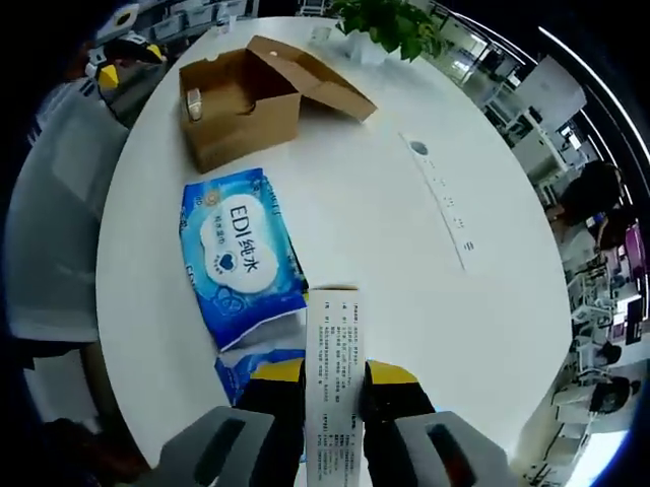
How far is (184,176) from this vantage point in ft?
0.79

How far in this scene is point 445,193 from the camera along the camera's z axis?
338mm

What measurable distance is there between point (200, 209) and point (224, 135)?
0.342 feet

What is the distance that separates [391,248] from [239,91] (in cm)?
43.7

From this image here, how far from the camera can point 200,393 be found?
0.563ft

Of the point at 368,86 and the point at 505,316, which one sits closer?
the point at 505,316

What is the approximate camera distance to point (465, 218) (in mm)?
333

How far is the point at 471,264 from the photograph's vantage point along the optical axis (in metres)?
0.31

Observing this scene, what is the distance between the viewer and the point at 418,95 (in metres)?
0.46

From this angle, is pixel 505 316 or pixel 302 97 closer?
pixel 505 316

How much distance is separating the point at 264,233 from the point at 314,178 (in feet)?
0.40

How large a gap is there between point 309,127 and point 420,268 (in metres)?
0.29

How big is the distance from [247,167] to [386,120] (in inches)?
11.79

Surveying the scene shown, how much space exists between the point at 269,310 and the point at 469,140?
0.64m

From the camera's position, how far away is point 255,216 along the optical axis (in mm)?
212

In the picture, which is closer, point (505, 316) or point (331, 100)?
point (331, 100)

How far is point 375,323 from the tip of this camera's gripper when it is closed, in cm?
12.1

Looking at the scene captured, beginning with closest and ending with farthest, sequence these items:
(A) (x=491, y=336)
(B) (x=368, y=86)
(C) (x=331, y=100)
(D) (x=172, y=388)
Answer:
(D) (x=172, y=388)
(C) (x=331, y=100)
(A) (x=491, y=336)
(B) (x=368, y=86)

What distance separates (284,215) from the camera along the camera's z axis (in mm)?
256

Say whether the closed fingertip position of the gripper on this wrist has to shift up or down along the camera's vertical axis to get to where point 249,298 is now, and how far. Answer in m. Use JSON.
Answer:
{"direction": "up", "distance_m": 0.020}

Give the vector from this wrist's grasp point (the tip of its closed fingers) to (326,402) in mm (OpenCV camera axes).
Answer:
(-15, 8, -46)

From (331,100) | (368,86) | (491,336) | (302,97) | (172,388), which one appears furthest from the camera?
(368,86)

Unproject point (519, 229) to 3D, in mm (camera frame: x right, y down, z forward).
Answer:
(460, -78, 386)

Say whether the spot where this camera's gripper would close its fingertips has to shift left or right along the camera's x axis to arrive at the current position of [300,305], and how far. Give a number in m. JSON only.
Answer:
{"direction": "left", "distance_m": 0.043}

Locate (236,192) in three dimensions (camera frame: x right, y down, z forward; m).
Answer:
(-0.111, -0.077, 0.215)

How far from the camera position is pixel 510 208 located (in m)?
0.40

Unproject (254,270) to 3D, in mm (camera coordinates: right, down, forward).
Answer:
(-77, 9, 196)
